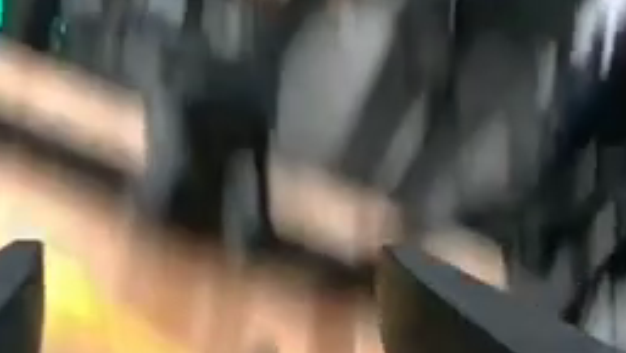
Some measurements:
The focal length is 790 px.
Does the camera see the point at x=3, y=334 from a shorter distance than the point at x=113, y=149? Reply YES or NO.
YES
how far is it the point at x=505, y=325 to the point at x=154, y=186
approximately 28.6 inches
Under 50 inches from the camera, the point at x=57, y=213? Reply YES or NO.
YES
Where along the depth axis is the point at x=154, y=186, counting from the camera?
approximately 31.1 inches
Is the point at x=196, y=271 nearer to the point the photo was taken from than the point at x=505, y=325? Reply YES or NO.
NO
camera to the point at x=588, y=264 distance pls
approximately 30.6 inches
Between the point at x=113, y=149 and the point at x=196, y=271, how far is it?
approximately 7.7 inches
